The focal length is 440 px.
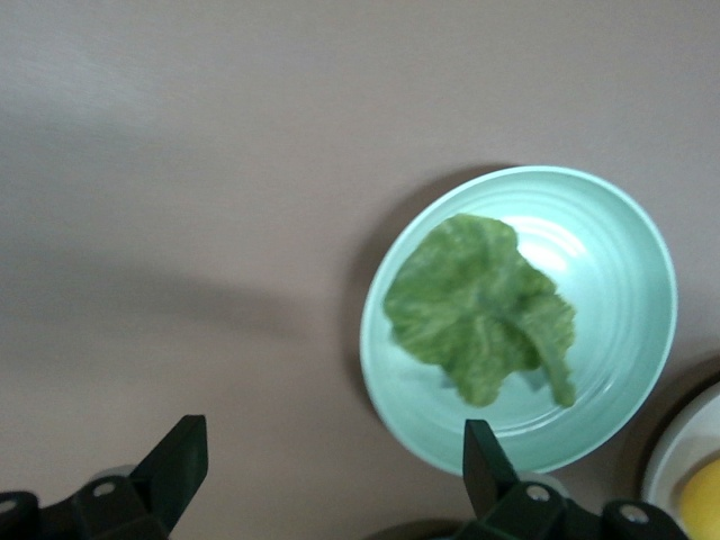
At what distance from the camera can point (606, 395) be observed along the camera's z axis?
290 millimetres

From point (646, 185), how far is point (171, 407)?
33.5 centimetres

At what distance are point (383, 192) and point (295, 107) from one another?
0.227 feet

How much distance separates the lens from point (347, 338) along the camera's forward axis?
277mm

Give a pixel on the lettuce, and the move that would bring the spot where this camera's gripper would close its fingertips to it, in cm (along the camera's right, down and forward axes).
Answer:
[479,308], offset (7.8, -4.2, 9.0)

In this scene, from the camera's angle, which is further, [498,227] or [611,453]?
[611,453]

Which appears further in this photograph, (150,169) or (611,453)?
(611,453)

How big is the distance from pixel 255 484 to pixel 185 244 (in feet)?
0.544

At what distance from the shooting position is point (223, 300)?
262 millimetres

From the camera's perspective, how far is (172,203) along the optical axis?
0.808 ft

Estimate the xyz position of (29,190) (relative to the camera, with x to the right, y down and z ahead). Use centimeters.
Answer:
(-18.2, -4.6, 23.6)

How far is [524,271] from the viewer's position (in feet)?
0.854

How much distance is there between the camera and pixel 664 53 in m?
0.262

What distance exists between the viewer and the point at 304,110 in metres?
0.244

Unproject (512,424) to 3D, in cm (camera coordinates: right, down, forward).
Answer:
(10.1, 10.1, 29.3)

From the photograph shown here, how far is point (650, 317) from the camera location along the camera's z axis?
0.277 meters

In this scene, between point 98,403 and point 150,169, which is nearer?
point 150,169

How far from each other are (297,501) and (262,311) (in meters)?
0.138
